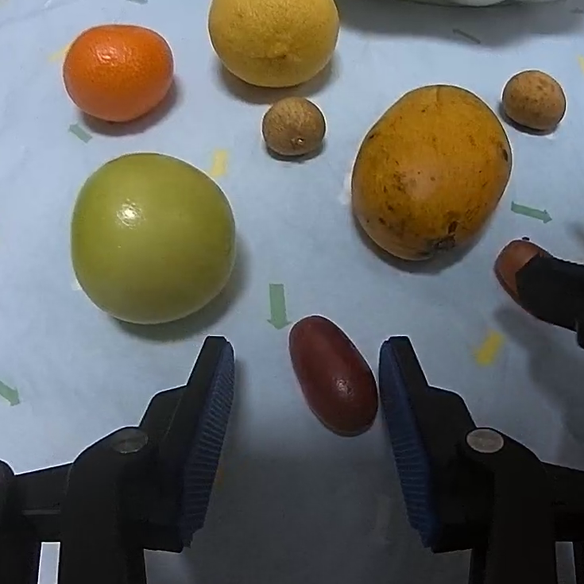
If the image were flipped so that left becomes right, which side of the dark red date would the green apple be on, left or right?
Right.

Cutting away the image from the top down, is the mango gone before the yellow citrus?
No.

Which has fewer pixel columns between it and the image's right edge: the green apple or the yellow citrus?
The yellow citrus.

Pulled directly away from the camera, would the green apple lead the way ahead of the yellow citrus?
No.

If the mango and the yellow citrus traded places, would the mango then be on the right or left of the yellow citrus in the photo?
Left.

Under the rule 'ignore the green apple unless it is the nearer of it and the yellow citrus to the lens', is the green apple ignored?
No.

